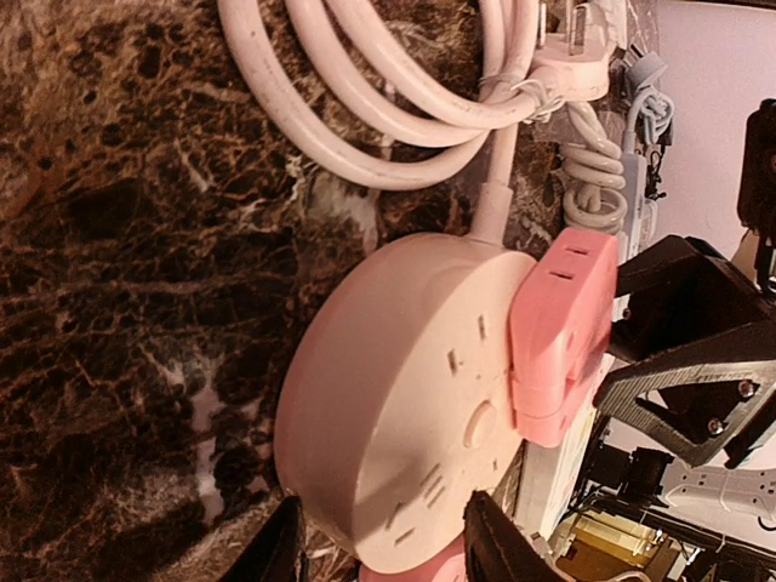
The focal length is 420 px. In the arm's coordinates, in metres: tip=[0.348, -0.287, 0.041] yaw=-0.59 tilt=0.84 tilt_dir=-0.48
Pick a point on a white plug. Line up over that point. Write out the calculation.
White plug: pixel (572, 57)
Going straight down, the gripper lands at: (387, 512)
Offset right in the image ≈ 0.099 m
Offset up in the image ≈ 0.119 m
Image right, in the arm's axes = (cos(yaw), sin(yaw)) = (cos(-0.59), sin(-0.59)) = (0.831, -0.556)
Image up, in the arm's axes = (-sin(yaw), cos(yaw)) = (0.556, 0.831)
Move = offset right · image right + offset up · image up = 0.099 · (0.831, -0.556) + 0.119 · (0.556, 0.831) = (0.148, 0.044) m
Goal = tip + move = (0.348, -0.287) + (0.148, 0.044) = (0.496, -0.243) m
Distance to move = √(0.148² + 0.044²) = 0.154 m
Lined up before the move (within 0.02 m)? 0.154 ≥ 0.02, so no
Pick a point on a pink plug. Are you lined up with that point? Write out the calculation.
Pink plug: pixel (564, 300)
Going straight down, the gripper lands at: (387, 512)
Offset right in the image ≈ 0.053 m
Offset up in the image ≈ 0.045 m
Image right, in the arm's axes = (cos(yaw), sin(yaw)) = (cos(-0.59), sin(-0.59)) = (0.831, -0.556)
Image up, in the arm's axes = (-sin(yaw), cos(yaw)) = (0.556, 0.831)
Move = offset right · image right + offset up · image up = 0.053 · (0.831, -0.556) + 0.045 · (0.556, 0.831) = (0.069, 0.008) m
Goal = tip + move = (0.348, -0.287) + (0.069, 0.008) = (0.417, -0.279) m
Distance to move = √(0.069² + 0.008²) = 0.069 m
Lined up (within 0.02 m)? 0.069 ≥ 0.02, so no
